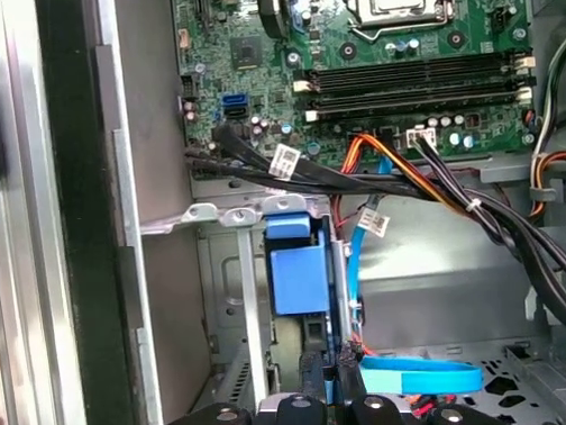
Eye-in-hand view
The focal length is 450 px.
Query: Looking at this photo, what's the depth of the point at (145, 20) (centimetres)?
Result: Approximately 25.7 cm.
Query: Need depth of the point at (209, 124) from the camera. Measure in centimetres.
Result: Its depth is about 31.6 cm.
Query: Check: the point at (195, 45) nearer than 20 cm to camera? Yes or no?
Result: No
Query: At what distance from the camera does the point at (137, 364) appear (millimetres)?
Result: Around 174 mm.
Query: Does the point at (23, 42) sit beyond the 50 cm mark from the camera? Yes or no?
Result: No
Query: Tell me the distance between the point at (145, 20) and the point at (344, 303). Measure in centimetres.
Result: Just about 19.6 cm.
